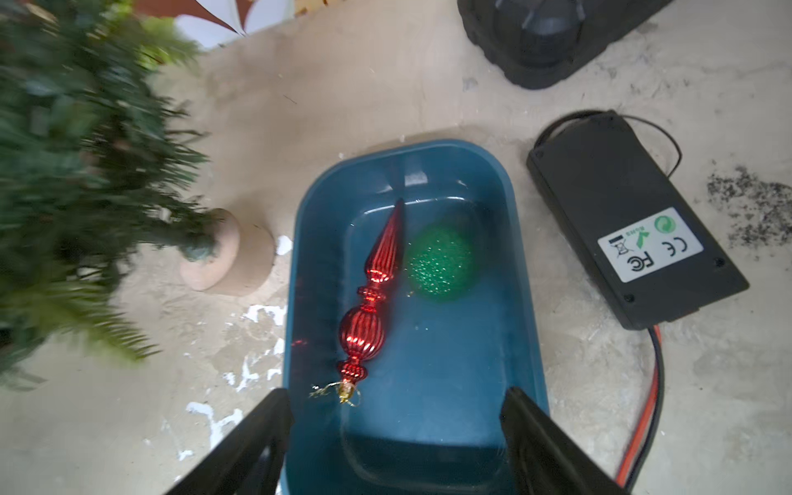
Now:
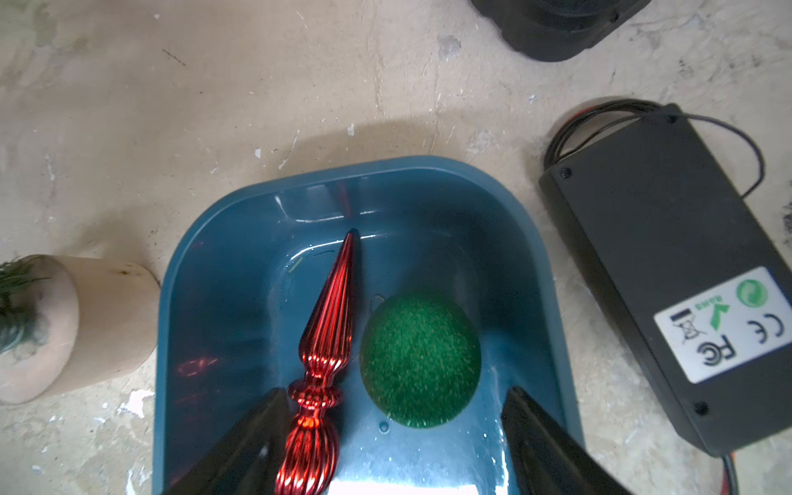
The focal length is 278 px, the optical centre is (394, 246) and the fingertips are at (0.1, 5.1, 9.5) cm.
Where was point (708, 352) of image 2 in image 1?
[635, 262]
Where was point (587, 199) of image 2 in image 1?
[553, 169]
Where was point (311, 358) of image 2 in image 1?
[372, 271]
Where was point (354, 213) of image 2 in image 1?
[401, 186]
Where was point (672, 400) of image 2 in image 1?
[611, 295]
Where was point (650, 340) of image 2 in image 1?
[594, 255]
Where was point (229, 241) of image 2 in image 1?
[330, 196]
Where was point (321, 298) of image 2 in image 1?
[379, 238]
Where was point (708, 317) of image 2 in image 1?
[634, 240]
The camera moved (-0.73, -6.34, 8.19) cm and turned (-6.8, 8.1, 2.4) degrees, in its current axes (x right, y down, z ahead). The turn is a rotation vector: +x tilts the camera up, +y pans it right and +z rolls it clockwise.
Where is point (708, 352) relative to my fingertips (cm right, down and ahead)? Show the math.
Match in image 1: (635, 262)
Lens distortion: small
Corrected for the turn = (635, 262) rotated by (6.8, -8.1, -2.4) degrees = (573, 221)
Shift in x = 573 - 708 = -135 px
Pixels from centre = 573 - 394 = 179 px
Depth = (focal length * move right - pixels from centre * move ahead) / shift = (278 * (-0.73) - 179 * 8.19) / (-135) = (-202.94 - 1466.01) / (-135) = -1668.95 / (-135) = 12.4 cm
Right of the camera ≈ 14.1 cm
Down from the camera ≈ 4.4 cm
From the fingertips = (right, down, depth) - fingertips = (14.1, 4.4, 12.4) - (0.1, 5.1, 9.5) = (14.0, -0.7, 2.9) cm
If I closed now, would that point be between the fingertips? no
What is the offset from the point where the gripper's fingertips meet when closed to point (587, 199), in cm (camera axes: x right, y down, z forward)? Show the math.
Match in image 1: (553, 169)
Lens distortion: small
Corrected for the turn = (553, 169) rotated by (6.8, -8.1, -2.4) degrees = (506, 133)
Shift in x = 506 - 587 = -81 px
Pixels from centre = 506 - 394 = 112 px
Depth = (focal length * move right - pixels from centre * move ahead) / shift = (278 * (-0.73) - 112 * 8.19) / (-81) = (-202.94 - 917.28) / (-81) = -1120.22 / (-81) = 13.8 cm
Right of the camera = (x - centre x) * depth / focal length = (587 - 394) * 13.8 / 278 = 9.6 cm
Down from the camera = (y - centre y) * depth / focal length = (199 - 246) * 13.8 / 278 = -2.3 cm
From the fingertips = (right, down, depth) - fingertips = (9.6, -2.3, 13.8) - (0.1, 5.1, 9.5) = (9.5, -7.4, 4.3) cm
If I closed now, would that point be between the fingertips? no
